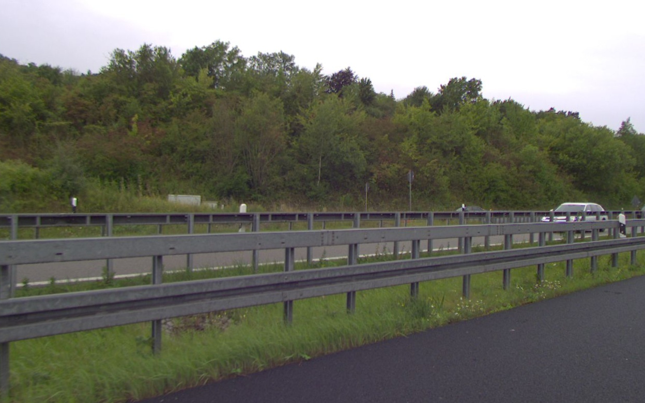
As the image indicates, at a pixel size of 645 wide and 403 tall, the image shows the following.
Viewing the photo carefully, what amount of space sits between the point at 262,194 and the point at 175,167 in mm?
8266

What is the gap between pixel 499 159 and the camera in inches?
2316

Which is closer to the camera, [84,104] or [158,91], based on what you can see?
[84,104]

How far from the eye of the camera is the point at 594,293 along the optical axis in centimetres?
880

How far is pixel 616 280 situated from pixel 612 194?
7054 cm

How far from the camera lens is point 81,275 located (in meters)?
8.88

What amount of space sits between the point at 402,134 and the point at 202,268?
50.2m

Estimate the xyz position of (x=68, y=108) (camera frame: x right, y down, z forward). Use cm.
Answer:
(-2314, -817, 4616)

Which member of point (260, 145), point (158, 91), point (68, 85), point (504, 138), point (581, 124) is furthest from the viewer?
point (581, 124)

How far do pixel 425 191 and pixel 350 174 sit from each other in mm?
8743

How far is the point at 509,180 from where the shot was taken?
58.3 m

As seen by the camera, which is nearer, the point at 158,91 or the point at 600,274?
the point at 600,274

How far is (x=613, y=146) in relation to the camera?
6925 centimetres

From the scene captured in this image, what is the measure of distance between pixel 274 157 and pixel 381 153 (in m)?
11.0

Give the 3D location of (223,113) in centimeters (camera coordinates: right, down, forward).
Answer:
(-848, -724, 4349)

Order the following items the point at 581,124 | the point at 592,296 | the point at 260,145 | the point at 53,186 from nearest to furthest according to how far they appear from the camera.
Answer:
the point at 592,296, the point at 53,186, the point at 260,145, the point at 581,124

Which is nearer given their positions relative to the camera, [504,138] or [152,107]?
[152,107]

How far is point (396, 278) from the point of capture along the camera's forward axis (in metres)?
6.66

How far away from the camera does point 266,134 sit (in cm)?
4454

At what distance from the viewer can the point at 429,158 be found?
171ft

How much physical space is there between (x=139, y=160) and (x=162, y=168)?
2371mm

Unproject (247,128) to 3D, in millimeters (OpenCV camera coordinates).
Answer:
(-6516, -6094, 44452)

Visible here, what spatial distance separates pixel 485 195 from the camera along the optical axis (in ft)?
183
